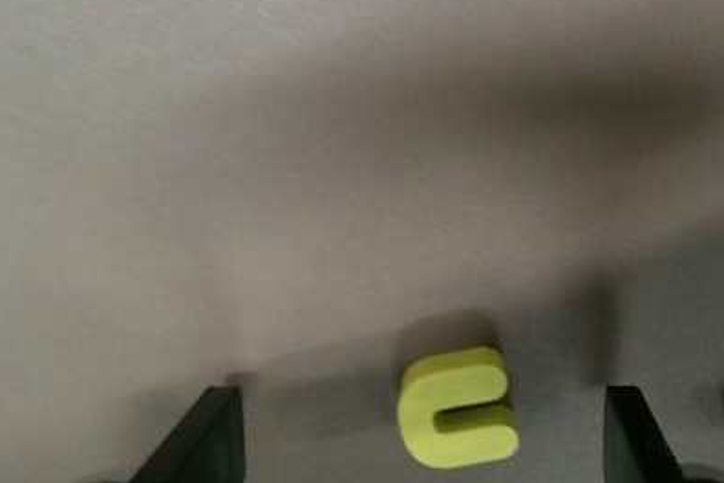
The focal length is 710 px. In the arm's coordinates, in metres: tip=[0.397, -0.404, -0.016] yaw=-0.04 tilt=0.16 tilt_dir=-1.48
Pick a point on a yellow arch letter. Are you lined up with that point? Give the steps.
Yellow arch letter: at (457, 407)
Going straight down, the gripper lands at: (423, 409)
Error right in the image ~ 0.009 m
Error up in the image ~ 0.006 m
Image right, in the arm's axes = (cos(yaw), sin(yaw)) = (cos(-0.04), sin(-0.04)) = (0.999, -0.040)
Image up, in the arm's axes = (-sin(yaw), cos(yaw)) = (0.040, 0.999)
Move = error right * image right + error up * image up = 0.009 * (0.999, -0.040) + 0.006 * (0.040, 0.999) = (0.009, 0.006) m
Goal = tip + move = (0.397, -0.404) + (0.009, 0.006) = (0.406, -0.398) m
Distance to move = sqrt(0.009**2 + 0.006**2) = 0.011 m
Lined up (within 0.02 m)? 0.011 < 0.02, so yes
